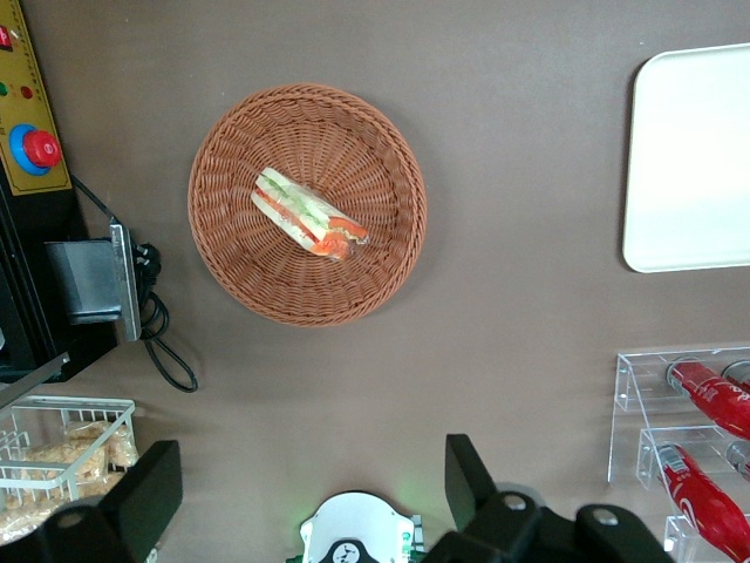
Length of the straight line joining the sandwich at (306,215) and the basket at (352,130)?

139 millimetres

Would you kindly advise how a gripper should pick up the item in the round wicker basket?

Gently, around its middle, without squashing it

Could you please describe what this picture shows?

A sandwich sits in a round wicker basket on a grey-brown surface, surrounded by a white tray, red bottles in a clear rack, a white wire basket of wrapped food and a black machine with a red button.

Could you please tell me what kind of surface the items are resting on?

A plain grey-brown surface

Find the true width of the basket at (352,130).

291 millimetres

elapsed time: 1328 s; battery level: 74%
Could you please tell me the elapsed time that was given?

1328 s

